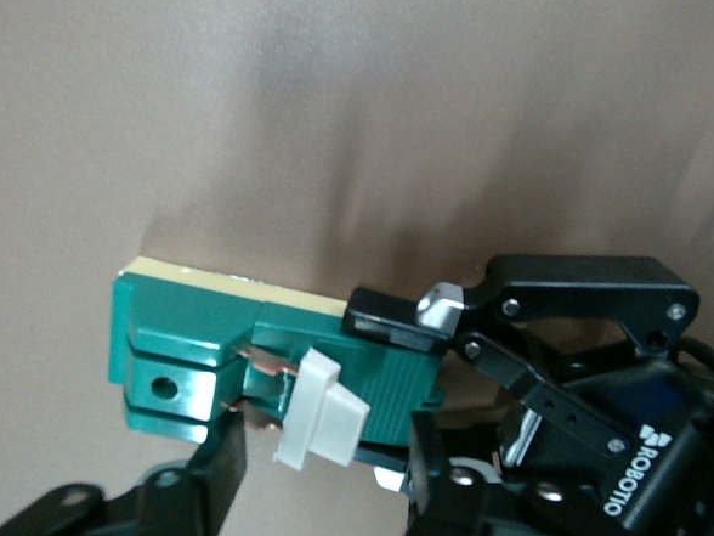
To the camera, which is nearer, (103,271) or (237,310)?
(237,310)

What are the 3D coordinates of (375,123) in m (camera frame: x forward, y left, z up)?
(0.164, -0.007, 0.051)

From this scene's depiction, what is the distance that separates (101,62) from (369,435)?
163mm

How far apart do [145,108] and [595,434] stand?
0.190 m

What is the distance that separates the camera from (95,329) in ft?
0.635

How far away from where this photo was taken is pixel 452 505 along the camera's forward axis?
10.3 centimetres

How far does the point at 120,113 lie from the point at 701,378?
0.213 meters

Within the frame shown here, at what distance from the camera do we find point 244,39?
15.5 cm

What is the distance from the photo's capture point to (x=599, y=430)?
0.156m

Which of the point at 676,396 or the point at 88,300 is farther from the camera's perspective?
the point at 88,300

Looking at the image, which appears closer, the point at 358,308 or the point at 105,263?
the point at 358,308

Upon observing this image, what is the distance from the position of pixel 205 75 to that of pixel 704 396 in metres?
0.193

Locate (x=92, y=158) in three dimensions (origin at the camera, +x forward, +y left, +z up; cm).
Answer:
(16.9, 9.6, 4.0)

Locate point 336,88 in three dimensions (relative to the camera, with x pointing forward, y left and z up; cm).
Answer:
(16.0, 0.7, 6.1)

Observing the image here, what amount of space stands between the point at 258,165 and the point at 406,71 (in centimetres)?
6.1

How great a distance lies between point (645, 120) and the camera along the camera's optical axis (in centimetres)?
16.3

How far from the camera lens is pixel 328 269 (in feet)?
0.603

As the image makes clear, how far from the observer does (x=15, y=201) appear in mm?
174

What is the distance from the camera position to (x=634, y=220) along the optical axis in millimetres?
177

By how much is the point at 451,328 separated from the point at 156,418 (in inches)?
4.01

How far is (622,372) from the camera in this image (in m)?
0.154
